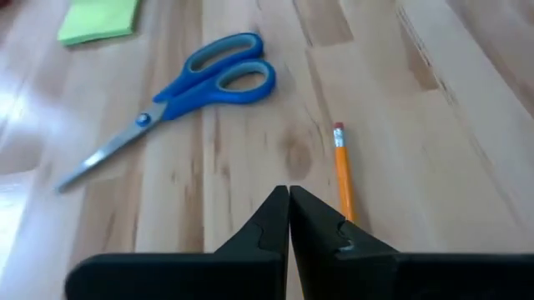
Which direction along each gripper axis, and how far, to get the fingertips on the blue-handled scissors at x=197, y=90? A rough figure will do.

7 cm to the left; 3 cm up; 11 cm forward

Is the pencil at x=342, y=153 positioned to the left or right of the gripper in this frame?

Right

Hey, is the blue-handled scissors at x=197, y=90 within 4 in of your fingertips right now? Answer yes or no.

No

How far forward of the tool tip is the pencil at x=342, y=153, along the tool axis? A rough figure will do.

About 7 cm

